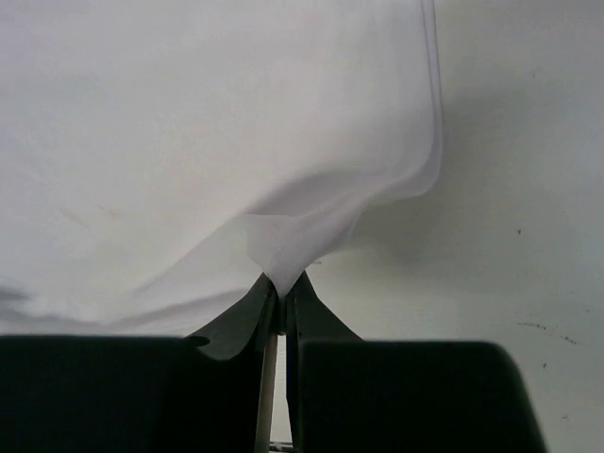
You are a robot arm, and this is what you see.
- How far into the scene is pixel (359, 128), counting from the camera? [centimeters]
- Roughly 17.0 centimeters from the viewpoint.
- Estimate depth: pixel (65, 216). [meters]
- It's 0.251 meters away.
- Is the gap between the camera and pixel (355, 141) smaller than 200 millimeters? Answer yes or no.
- Yes.
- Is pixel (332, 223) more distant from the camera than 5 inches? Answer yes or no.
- Yes.
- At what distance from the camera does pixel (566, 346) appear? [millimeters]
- Somewhere near 211 millimeters.
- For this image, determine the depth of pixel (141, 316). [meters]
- Roughly 0.293 meters from the viewpoint.
